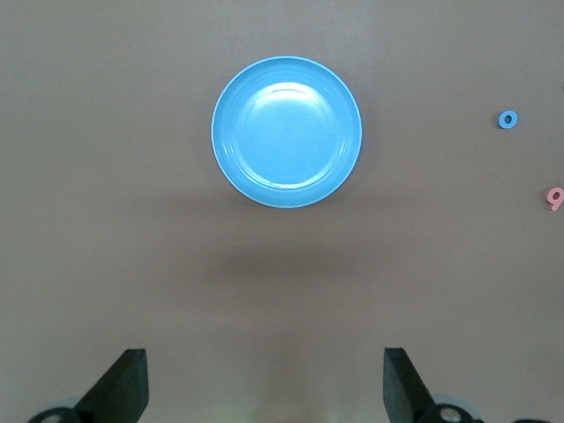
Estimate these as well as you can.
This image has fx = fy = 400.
Query: Is the point at (x=232, y=189) in excess of 51 inches from the lens? True or false?
Result: False
Query: Measure the straight-line distance from the point at (x=287, y=249) to the point at (x=32, y=343). (in inches)
Result: 16.9 inches
Query: depth from camera for the point at (x=32, y=343)
(in inches)
Result: 25.1 inches
